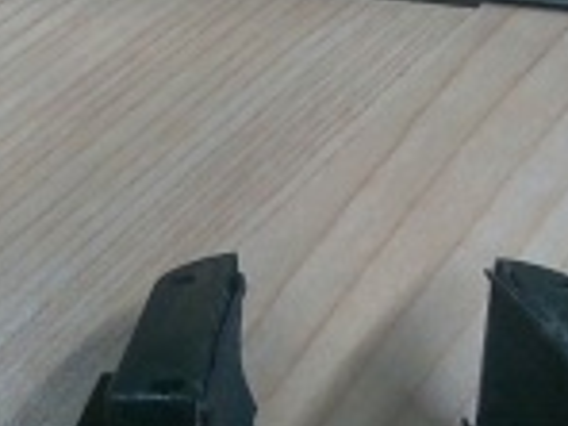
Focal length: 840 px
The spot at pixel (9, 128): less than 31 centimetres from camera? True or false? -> true
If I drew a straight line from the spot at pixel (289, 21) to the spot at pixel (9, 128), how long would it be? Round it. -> roughly 5 centimetres
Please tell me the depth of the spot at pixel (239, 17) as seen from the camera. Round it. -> Estimated at 14 centimetres.
